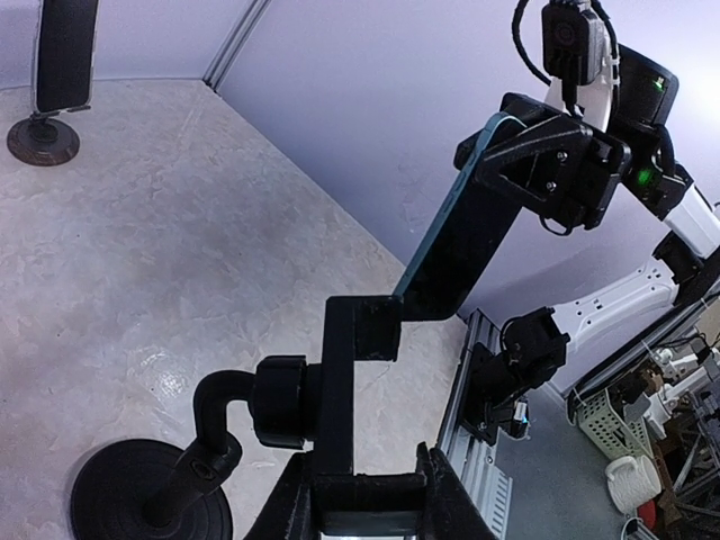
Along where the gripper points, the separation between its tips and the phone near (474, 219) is 16 centimetres.
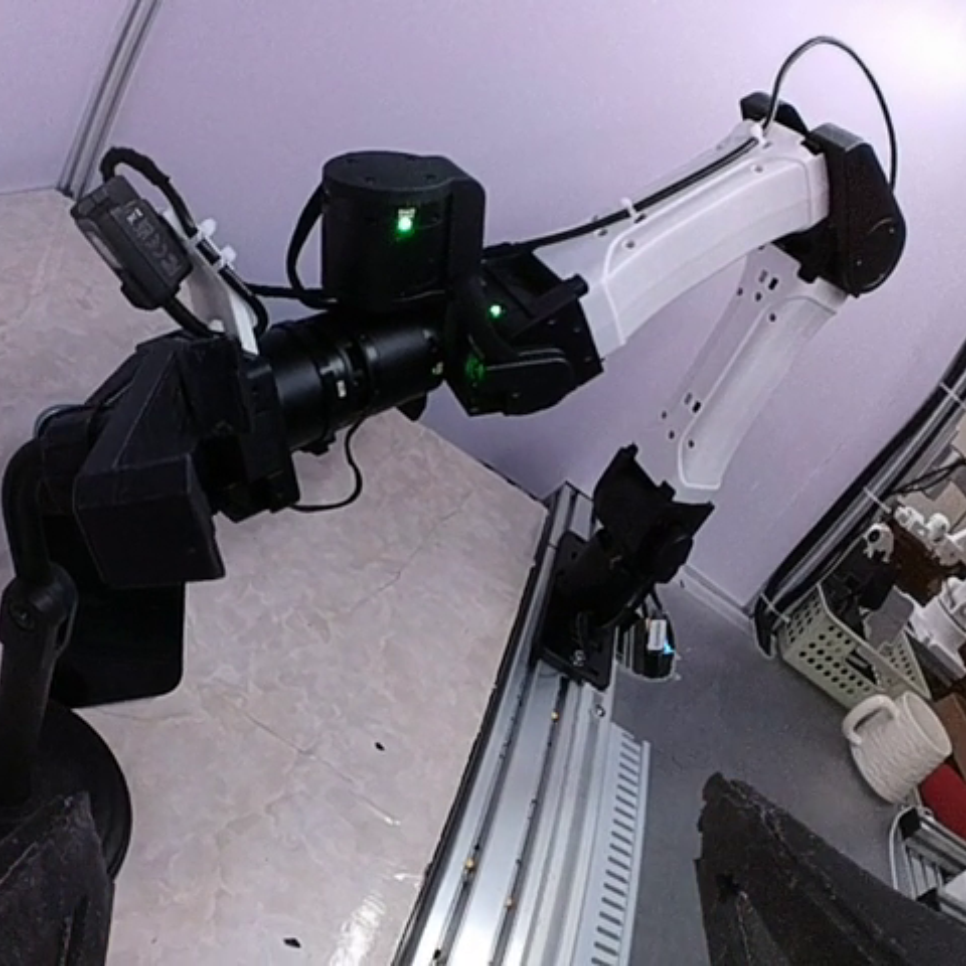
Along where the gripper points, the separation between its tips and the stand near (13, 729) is 9 centimetres.
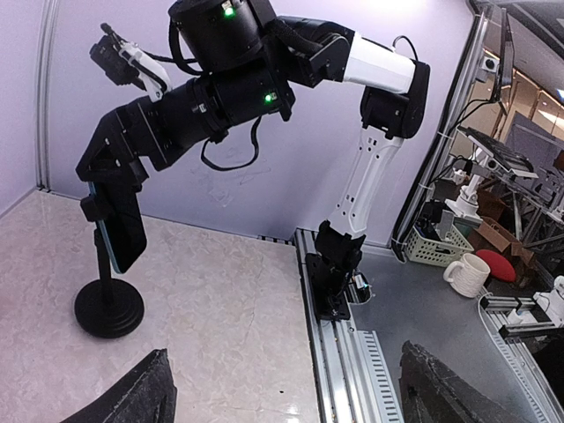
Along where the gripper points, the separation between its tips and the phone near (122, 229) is 21 centimetres.
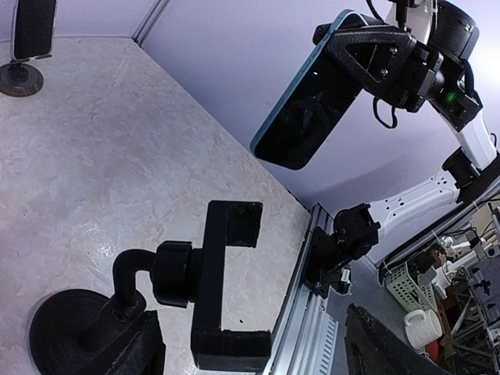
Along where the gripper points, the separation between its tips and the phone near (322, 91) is 16 centimetres.
